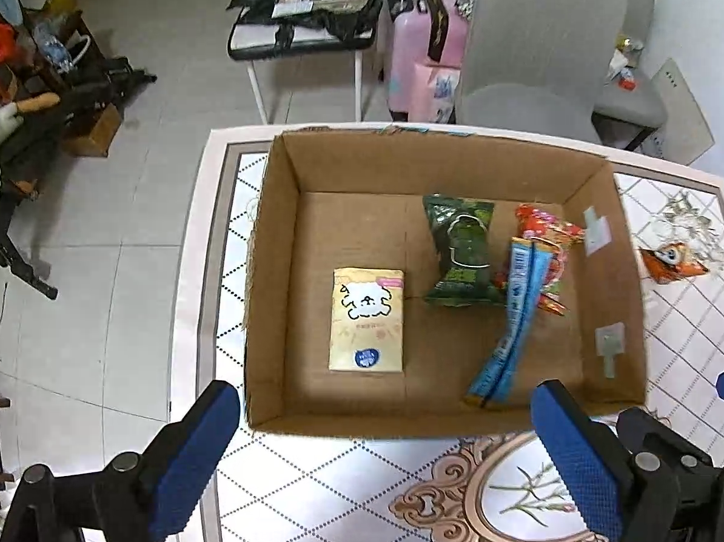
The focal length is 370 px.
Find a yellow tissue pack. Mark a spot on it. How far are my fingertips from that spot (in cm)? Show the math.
Where the fingertips would meet: pixel (382, 373), depth ≈ 13.1 cm
Yellow tissue pack: pixel (367, 320), depth ≈ 32.2 cm
Ahead = object depth - fingertip depth = 32.2 - 13.1 = 19.1 cm
Right of the fingertips ≈ -1.3 cm
Down from the fingertips ≈ 0.3 cm
Total distance = sqrt(ahead^2 + right^2 + down^2) = sqrt(19.1^2 + (-1.3)^2 + 0.3^2) = 19.1 cm
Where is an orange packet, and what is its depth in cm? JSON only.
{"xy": [672, 261], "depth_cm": 36.9}
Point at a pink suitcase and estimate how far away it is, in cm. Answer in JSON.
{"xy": [408, 48], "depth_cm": 91.6}
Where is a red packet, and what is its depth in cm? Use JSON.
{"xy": [554, 240], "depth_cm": 36.9}
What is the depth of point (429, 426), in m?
0.279
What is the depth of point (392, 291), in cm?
33.2
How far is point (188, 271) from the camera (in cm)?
38.5
